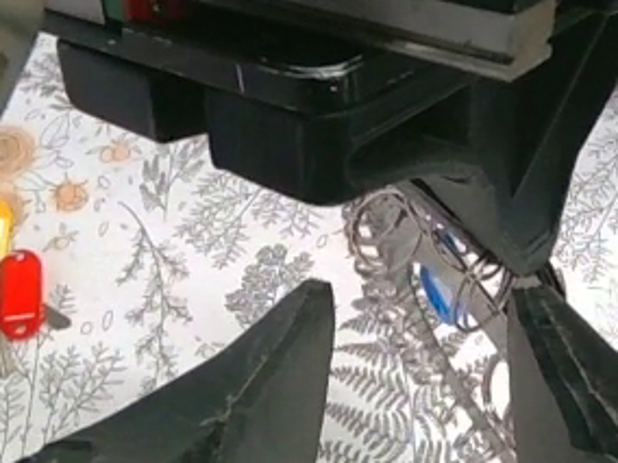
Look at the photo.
The point at (445, 146) from the point at (305, 9), distance (cm)? Number only.
=> 3.6
Range to the point at (179, 114) (cm)? Number only.
=> 11.3
How much more distant from the viewpoint is the point at (16, 294) than the point at (305, 9) (cm)? Number only.
=> 38.0
